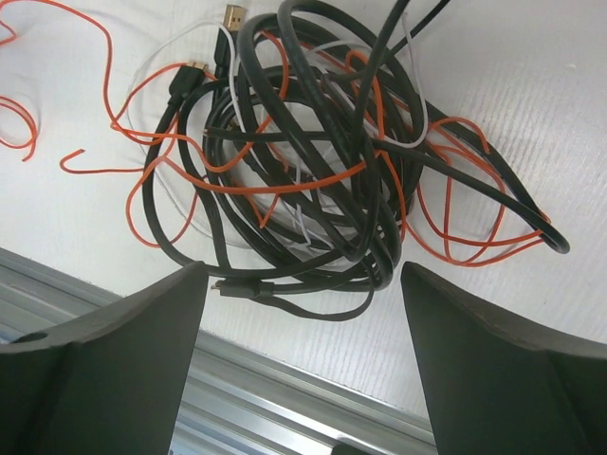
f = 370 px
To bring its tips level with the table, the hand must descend 8 centimeters.
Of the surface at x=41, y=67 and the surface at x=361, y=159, the surface at x=41, y=67 is lower.
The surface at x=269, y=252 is 2 centimeters above the table.
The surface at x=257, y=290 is 6 centimeters above the table.
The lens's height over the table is 21 centimeters.
